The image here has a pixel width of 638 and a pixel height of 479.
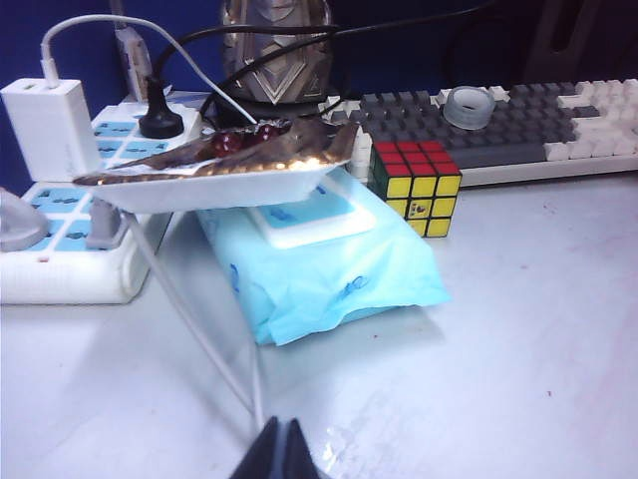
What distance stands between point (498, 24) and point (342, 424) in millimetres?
527

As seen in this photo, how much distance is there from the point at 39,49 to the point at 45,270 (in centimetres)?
23.2

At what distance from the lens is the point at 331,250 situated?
10.17 inches

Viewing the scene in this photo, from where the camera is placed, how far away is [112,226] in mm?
280

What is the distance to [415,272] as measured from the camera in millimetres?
259

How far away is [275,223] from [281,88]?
0.25 meters

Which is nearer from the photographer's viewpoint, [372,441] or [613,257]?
[372,441]

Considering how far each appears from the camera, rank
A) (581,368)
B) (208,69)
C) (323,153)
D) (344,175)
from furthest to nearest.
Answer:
(208,69)
(344,175)
(581,368)
(323,153)

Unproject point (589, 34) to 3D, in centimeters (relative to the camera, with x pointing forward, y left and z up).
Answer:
(54.0, -31.2, 24.6)

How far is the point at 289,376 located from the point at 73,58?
387mm

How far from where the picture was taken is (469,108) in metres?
0.44

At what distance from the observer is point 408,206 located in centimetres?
33.7

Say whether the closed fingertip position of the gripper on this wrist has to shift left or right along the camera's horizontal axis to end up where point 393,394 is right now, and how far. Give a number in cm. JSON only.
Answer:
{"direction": "right", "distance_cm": 4.4}

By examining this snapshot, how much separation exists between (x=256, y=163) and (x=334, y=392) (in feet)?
0.41

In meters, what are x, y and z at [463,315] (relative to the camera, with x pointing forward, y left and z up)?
(0.288, -0.086, -0.048)

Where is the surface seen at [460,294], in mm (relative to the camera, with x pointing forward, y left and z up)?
(303, -89, -36)

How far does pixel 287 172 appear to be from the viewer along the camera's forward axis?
8.18 inches

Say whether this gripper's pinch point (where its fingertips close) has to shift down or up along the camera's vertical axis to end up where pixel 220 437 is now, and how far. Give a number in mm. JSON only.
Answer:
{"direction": "down", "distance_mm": 57}

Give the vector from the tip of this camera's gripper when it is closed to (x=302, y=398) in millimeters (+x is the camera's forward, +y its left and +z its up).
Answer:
(142, 4, -45)

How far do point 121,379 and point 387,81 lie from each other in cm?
48.6

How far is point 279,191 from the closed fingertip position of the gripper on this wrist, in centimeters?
14.0

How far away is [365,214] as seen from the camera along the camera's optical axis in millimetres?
287

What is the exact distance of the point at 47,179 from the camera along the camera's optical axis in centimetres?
34.5

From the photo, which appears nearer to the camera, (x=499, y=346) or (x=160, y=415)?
(x=160, y=415)

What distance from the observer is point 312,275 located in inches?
9.57

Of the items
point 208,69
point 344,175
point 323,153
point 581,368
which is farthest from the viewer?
point 208,69

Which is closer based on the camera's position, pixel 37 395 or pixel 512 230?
pixel 37 395
